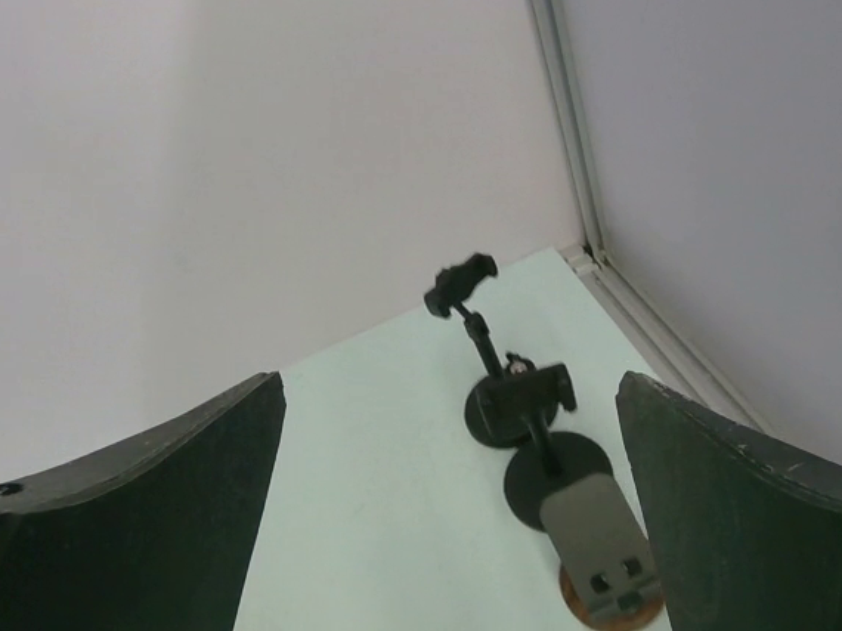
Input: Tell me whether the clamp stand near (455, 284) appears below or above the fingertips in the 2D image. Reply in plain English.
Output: The clamp stand near (455, 284) appears above the fingertips in the 2D image.
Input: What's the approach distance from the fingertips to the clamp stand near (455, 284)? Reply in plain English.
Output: The clamp stand near (455, 284) is 29.2 cm ahead.
